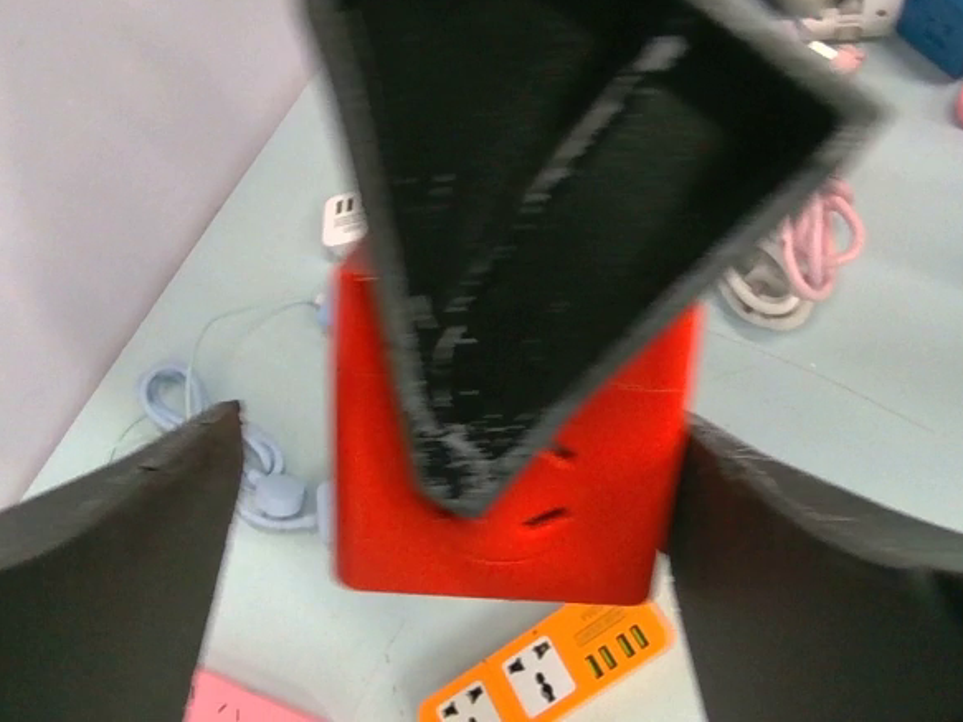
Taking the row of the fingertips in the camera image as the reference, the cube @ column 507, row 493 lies below it.
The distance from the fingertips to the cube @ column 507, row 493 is 34 mm.
